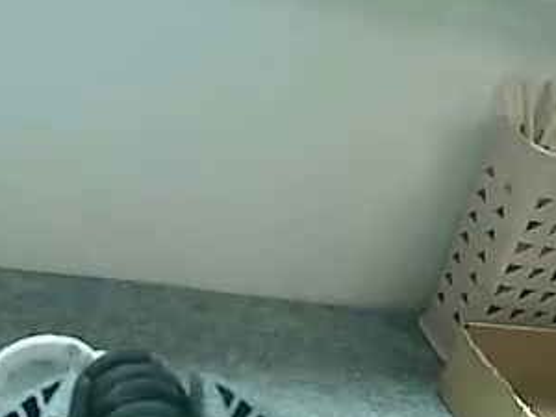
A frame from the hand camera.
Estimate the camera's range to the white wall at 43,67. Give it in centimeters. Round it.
About 47 centimeters from the camera.
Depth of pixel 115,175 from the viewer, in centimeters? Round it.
Depth: 51 centimeters.
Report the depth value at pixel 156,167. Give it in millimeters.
Its depth is about 517 millimeters.
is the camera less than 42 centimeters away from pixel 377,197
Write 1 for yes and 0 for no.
0
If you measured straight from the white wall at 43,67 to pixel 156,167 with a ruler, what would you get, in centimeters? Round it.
Approximately 9 centimeters.
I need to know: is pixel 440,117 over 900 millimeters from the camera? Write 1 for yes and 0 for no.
0
